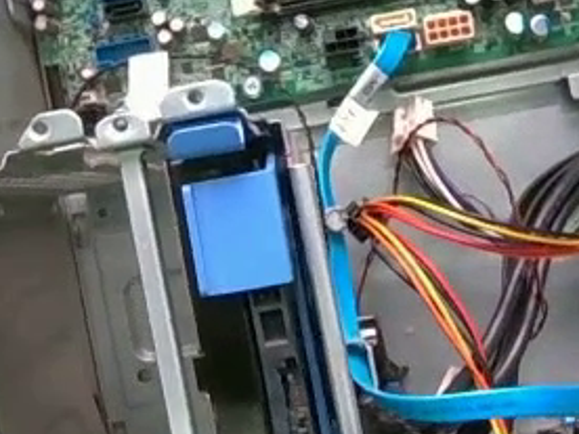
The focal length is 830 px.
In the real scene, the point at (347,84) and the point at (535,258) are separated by 10.3 centimetres, point to point.
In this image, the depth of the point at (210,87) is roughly 18.8 centimetres.
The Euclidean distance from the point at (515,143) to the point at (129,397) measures 19.1 centimetres.
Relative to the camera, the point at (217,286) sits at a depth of 19.0 centimetres.
